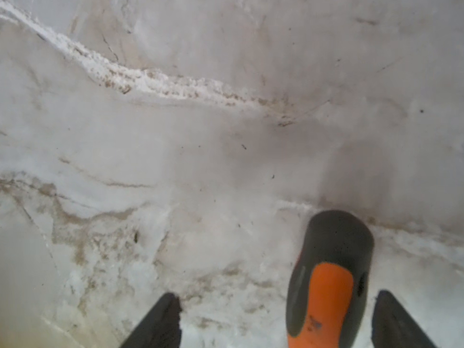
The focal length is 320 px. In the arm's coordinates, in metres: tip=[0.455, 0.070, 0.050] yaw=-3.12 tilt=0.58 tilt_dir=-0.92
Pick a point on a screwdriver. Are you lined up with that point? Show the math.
Screwdriver: pixel (326, 294)
Going straight down, the gripper lands at: (291, 293)
Offset right in the image ~ 0.012 m
Offset up in the image ~ 0.003 m
Image right, in the arm's axes = (cos(yaw), sin(yaw)) = (cos(-3.12), sin(-3.12)) = (-1.000, -0.022)
Image up, in the arm's axes = (-sin(yaw), cos(yaw)) = (0.022, -1.000)
Move = offset right * image right + offset up * image up = 0.012 * (-1.000, -0.022) + 0.003 * (0.022, -1.000) = (-0.012, -0.003) m
New position = tip + move = (0.455, 0.070) + (-0.012, -0.003) = (0.443, 0.067) m
Length of the move = sqrt((-0.012)**2 + (-0.003)**2) = 0.012 m
Lined up (within 0.02 m)? 0.012 < 0.02, so yes
